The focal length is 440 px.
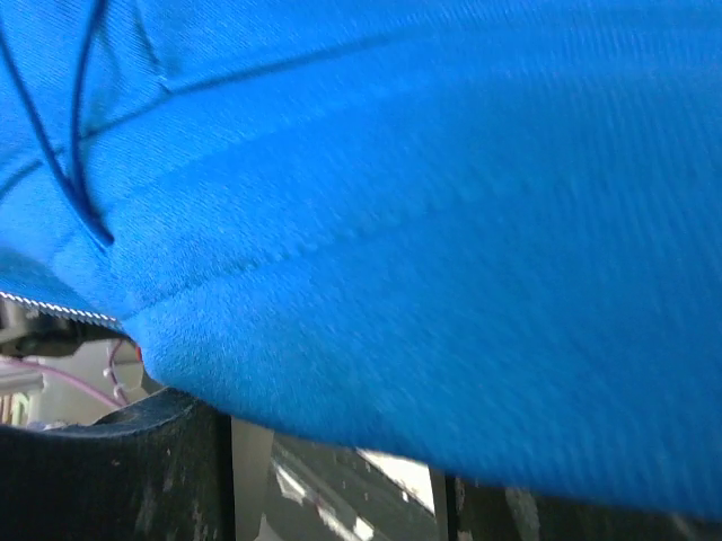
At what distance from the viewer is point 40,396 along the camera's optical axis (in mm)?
749

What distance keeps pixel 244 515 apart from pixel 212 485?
2.5cm

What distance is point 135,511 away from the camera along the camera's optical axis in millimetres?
59

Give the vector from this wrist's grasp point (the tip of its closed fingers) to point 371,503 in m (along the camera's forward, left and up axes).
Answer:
(0.189, -0.011, -0.157)

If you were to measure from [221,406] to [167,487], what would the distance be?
20 mm

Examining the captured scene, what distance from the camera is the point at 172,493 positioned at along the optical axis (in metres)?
0.064

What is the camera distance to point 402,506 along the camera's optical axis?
1.054ft

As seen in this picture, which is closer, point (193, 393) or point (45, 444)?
point (45, 444)

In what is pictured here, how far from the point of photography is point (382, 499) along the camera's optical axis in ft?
1.087

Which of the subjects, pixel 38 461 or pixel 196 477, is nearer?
pixel 38 461

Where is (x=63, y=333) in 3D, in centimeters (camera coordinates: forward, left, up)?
(45.8, 31.6, -6.2)

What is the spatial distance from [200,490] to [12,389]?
868 millimetres

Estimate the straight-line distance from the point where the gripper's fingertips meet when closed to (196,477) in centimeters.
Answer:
8.1

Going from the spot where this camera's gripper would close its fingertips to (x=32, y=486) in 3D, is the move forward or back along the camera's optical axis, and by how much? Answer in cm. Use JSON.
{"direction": "back", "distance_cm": 10.7}

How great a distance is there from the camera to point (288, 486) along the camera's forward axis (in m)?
0.392

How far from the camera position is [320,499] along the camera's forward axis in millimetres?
369

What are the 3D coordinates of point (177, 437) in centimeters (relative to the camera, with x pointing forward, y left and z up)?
(6.6, 2.8, -2.5)

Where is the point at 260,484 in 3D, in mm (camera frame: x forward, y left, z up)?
(113, 27, -54)

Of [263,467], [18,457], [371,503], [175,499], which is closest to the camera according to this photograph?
[18,457]

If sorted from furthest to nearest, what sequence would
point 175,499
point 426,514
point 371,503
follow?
point 371,503 → point 426,514 → point 175,499

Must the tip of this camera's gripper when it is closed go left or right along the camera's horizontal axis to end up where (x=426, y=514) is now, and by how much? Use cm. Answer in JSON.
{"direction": "right", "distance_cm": 5.0}

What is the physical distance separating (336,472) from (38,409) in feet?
2.202

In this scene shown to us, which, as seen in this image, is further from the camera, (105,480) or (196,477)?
(196,477)

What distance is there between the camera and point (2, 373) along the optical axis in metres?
0.697

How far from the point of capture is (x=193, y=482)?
71 mm

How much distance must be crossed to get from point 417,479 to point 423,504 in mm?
17
